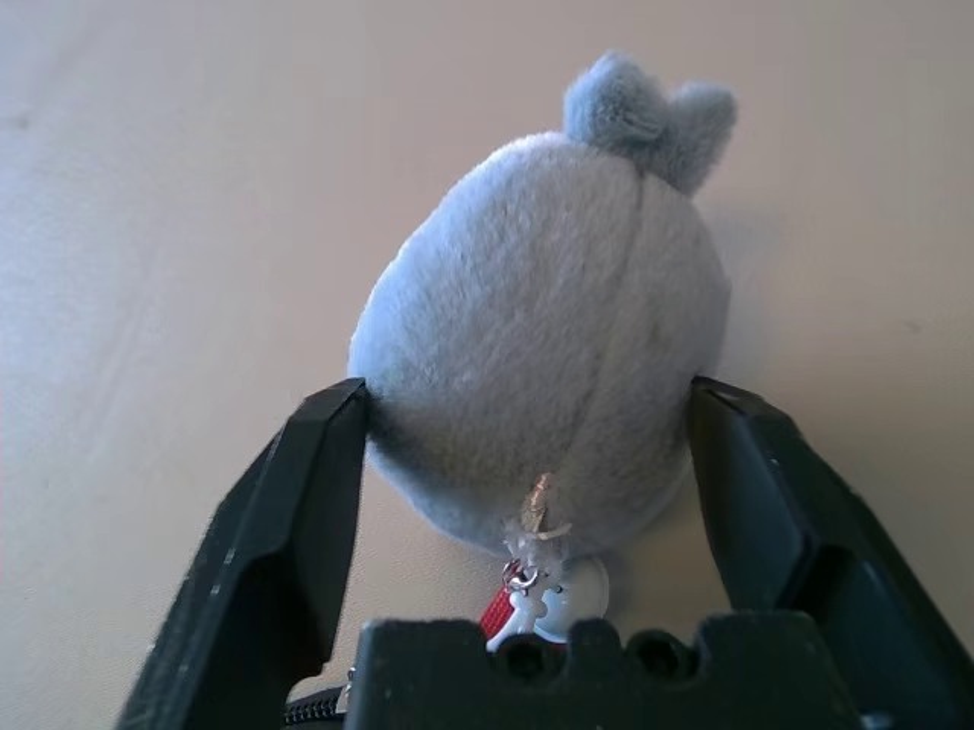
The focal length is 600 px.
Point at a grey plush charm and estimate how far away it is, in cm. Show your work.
Location: (542, 350)
Edges: (472, 543), (628, 61)
Apparent size = sqrt((628 - 472)**2 + (543 - 61)**2) = 507 px
Real size ~ 9.7 cm
Distance = focal length * real size / apparent size = 600 * 9.7 / 507 = 11.5 cm
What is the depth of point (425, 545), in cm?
14.9
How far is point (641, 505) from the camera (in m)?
0.121
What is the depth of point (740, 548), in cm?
9.2
